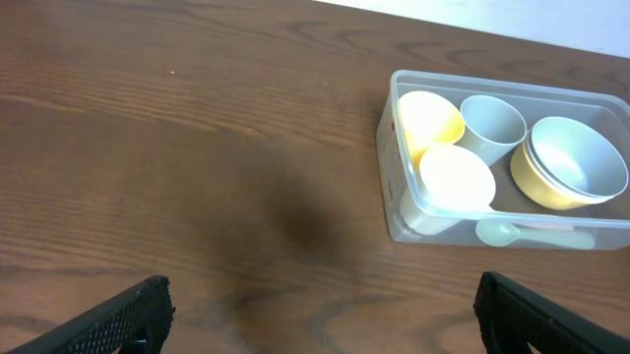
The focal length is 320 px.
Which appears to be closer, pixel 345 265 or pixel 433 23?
pixel 345 265

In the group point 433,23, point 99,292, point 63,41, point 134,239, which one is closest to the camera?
point 99,292

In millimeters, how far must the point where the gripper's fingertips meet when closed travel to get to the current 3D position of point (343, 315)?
243

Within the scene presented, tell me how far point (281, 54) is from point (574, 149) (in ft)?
1.436

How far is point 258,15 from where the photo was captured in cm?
55.0

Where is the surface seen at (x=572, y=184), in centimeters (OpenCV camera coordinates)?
(32.9, 0.5, 41.2)

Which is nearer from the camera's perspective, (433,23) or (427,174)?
(427,174)

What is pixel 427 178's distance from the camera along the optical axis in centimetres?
30.6

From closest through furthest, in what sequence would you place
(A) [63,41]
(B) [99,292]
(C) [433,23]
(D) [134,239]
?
(B) [99,292] → (D) [134,239] → (A) [63,41] → (C) [433,23]

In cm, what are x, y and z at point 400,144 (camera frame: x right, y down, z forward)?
(8.2, -3.6, 32.1)

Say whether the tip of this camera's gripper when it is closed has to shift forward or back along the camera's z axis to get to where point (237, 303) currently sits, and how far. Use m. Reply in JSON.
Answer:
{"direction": "forward", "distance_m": 0.211}

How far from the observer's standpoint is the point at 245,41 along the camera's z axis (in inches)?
20.03

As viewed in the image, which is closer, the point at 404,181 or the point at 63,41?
the point at 404,181

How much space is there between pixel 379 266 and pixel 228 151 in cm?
22.3

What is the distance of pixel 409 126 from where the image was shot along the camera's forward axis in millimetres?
371

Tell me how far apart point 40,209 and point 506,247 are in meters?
0.513

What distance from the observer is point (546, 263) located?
384mm

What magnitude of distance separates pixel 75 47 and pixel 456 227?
548mm

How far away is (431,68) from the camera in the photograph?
21.61 inches

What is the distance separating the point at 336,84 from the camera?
488 millimetres

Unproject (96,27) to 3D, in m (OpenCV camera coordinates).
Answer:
(-0.332, -0.230, 0.476)

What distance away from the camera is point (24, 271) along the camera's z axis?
29.1cm

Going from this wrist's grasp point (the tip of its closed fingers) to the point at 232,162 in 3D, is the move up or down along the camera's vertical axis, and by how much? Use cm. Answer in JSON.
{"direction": "up", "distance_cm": 5.5}

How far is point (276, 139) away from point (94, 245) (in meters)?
0.228

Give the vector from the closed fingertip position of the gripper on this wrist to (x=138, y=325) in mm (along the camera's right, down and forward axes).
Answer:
(-44, 3, -16)

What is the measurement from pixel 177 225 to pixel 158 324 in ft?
0.878

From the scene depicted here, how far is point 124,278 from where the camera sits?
0.301m
